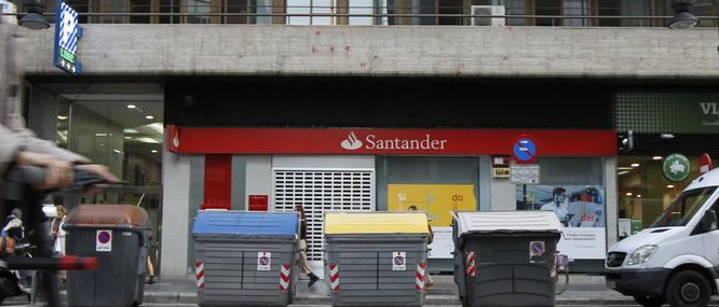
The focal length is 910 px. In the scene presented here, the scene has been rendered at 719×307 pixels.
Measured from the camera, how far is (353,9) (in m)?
22.9

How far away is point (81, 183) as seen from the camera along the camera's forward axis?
2.20 m

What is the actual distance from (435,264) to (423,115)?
365 cm

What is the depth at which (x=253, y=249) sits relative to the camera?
13.7 m

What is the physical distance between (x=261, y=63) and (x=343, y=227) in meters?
8.55

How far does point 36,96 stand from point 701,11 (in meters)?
17.0

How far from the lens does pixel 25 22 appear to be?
1839 centimetres

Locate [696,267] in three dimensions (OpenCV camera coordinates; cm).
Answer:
(517, 175, 1413)

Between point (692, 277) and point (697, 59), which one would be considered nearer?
point (692, 277)

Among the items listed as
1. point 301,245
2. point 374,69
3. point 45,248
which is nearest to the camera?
point 45,248

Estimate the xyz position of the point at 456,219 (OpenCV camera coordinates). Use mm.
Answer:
(1568, 1070, 14917)

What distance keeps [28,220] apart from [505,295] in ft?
40.5

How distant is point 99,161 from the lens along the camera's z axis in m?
23.0

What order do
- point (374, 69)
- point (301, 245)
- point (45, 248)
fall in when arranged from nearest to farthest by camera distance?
point (45, 248) → point (301, 245) → point (374, 69)

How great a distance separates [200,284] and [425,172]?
9753 millimetres

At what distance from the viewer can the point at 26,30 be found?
21351mm

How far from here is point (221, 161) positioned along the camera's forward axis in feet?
73.4

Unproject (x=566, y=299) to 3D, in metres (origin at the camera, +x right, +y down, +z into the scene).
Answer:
(3.65, 2.60, 16.28)

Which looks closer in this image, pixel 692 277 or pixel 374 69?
pixel 692 277

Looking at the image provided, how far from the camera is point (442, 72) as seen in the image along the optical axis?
21.5m

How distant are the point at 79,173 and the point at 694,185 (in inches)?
574

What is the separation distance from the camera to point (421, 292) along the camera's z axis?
13.8 meters

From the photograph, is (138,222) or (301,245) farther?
(301,245)
